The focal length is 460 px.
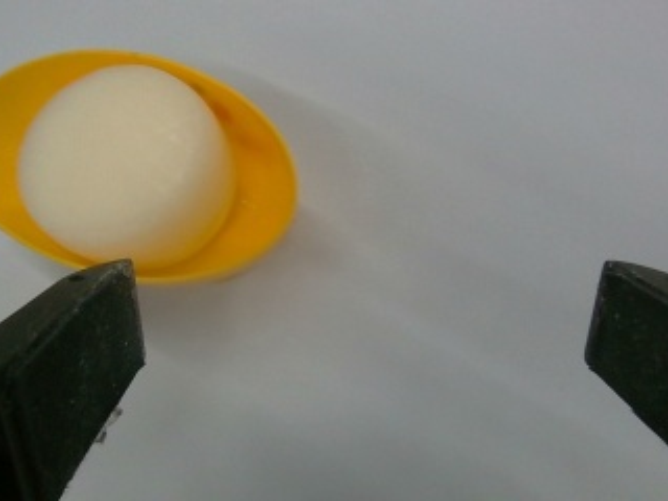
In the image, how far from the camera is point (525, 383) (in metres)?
0.158

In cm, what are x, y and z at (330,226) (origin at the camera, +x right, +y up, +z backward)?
(-0.1, 1.0, -18.5)

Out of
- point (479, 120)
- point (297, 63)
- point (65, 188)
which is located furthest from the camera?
point (297, 63)

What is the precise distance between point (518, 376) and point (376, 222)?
7.7 cm

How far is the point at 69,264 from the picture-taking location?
135 mm

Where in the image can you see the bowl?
(255, 197)

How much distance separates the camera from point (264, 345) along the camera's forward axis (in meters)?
0.174

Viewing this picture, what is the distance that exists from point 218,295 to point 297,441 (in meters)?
0.064

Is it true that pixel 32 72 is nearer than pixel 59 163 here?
No

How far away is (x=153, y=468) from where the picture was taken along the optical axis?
0.166 meters

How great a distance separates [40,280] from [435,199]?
0.566 feet

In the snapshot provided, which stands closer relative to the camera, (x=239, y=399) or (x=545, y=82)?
(x=239, y=399)

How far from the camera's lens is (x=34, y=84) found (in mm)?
160

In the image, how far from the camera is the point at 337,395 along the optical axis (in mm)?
165

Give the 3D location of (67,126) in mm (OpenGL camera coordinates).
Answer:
(-82, 38, -137)

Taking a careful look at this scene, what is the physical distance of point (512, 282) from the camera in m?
0.169

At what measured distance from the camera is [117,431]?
17.2cm
